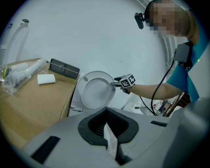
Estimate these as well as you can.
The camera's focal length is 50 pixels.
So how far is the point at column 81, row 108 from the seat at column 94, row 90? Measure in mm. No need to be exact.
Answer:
Approx. 233 millimeters
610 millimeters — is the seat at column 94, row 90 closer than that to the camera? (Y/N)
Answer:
Y
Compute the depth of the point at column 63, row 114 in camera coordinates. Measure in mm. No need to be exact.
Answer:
Approx. 129 millimeters
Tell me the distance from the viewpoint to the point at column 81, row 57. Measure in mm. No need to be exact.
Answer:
Approx. 482 millimeters
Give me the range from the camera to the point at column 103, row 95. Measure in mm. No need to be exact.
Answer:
Approx. 476 millimeters
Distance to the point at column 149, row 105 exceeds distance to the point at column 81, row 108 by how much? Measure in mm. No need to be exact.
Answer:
Approx. 1753 millimeters
